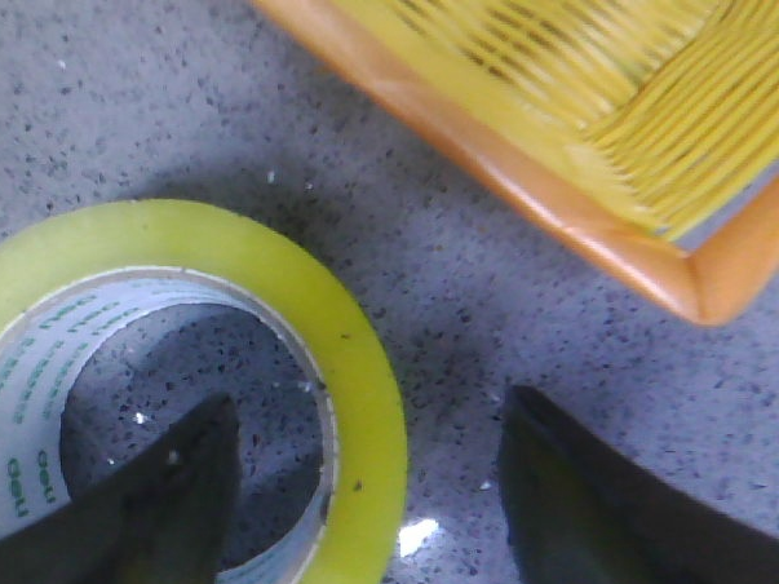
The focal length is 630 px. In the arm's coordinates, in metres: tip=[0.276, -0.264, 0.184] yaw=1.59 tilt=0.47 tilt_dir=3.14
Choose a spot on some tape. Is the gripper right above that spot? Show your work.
Tape: at (39, 304)
Going straight down, the gripper lands at: (361, 452)
Gap right in the image ~ -0.068 m
Gap up in the image ~ 0.028 m
Image right, in the arm's axes = (cos(yaw), sin(yaw)) = (cos(1.59), sin(1.59)) = (-0.019, 1.000)
Image up, in the arm's axes = (-sin(yaw), cos(yaw)) = (-1.000, -0.019)
Move = gap right * image right + gap up * image up = -0.068 * (-0.019, 1.000) + 0.028 * (-1.000, -0.019) = (-0.027, -0.069) m
Goal = tip + move = (0.276, -0.264) + (-0.027, -0.069) = (0.249, -0.333) m
Length of the move = sqrt((-0.027)**2 + (-0.069)**2) = 0.074 m
Lined up (within 0.02 m)? 0.074 >= 0.02, so no
